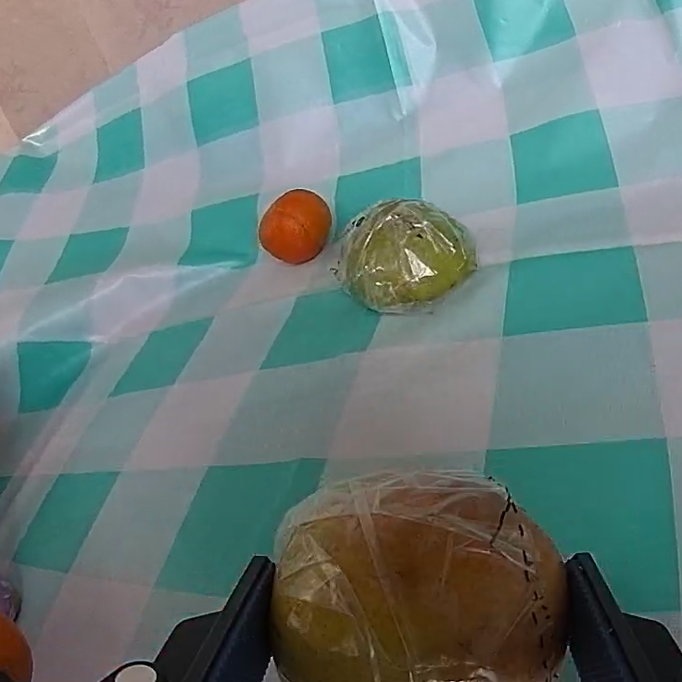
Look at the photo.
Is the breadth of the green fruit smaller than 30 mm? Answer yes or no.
No.
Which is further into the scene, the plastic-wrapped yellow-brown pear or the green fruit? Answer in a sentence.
Of the plastic-wrapped yellow-brown pear and the green fruit, the more remote from the camera is the green fruit.
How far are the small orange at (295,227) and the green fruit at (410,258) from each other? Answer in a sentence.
As the crow flies, the small orange to the green fruit is 96 mm.
